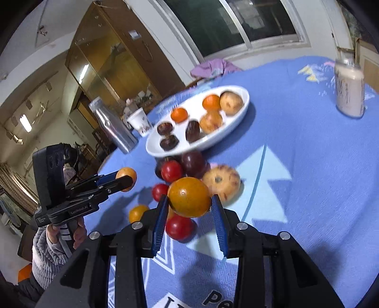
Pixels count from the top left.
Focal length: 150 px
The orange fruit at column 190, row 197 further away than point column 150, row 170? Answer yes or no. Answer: no
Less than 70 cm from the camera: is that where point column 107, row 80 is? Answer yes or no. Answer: no
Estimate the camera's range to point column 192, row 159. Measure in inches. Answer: 8.0 in
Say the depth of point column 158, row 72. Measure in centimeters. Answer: 118.4 cm
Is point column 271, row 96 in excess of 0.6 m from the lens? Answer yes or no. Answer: no
